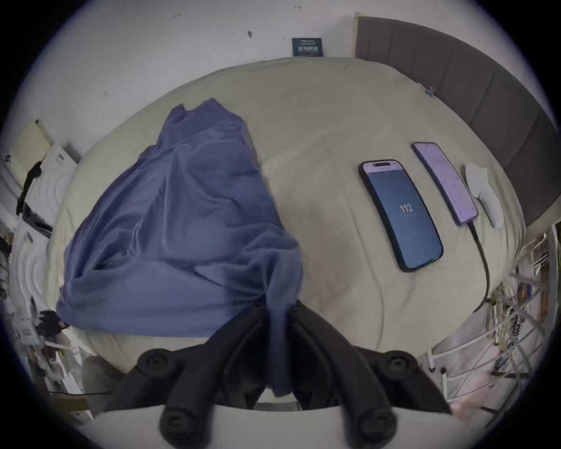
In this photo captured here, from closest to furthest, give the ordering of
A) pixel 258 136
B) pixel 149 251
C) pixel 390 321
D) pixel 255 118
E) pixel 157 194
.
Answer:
pixel 390 321 < pixel 149 251 < pixel 157 194 < pixel 258 136 < pixel 255 118

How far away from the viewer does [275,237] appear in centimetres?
15.1

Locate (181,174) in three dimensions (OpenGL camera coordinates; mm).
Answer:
(-135, 69, -194)

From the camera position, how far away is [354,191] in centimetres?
18.5

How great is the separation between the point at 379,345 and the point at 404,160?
25.3 cm

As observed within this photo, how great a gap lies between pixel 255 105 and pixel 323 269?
0.332 metres

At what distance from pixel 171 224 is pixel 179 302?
91 millimetres

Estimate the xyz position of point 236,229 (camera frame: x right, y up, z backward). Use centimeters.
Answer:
(-4.4, -0.4, -16.3)

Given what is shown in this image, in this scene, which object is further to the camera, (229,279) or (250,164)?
(250,164)

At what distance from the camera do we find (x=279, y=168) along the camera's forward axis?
0.678 feet

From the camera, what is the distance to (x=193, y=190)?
187 millimetres

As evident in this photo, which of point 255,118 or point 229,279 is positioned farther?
point 255,118

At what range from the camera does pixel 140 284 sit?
0.150 m

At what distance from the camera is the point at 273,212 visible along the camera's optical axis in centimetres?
17.7

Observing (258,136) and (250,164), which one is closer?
(250,164)

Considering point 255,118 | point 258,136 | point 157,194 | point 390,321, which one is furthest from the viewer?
point 255,118

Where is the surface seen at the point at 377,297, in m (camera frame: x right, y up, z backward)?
(0.096, -0.071, -0.136)

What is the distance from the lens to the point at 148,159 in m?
0.224

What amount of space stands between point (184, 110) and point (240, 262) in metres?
0.401

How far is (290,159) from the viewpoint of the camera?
211mm

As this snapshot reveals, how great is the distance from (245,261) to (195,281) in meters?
0.058

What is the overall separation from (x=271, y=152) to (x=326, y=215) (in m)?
0.118

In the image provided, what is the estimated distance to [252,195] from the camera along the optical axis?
180 millimetres
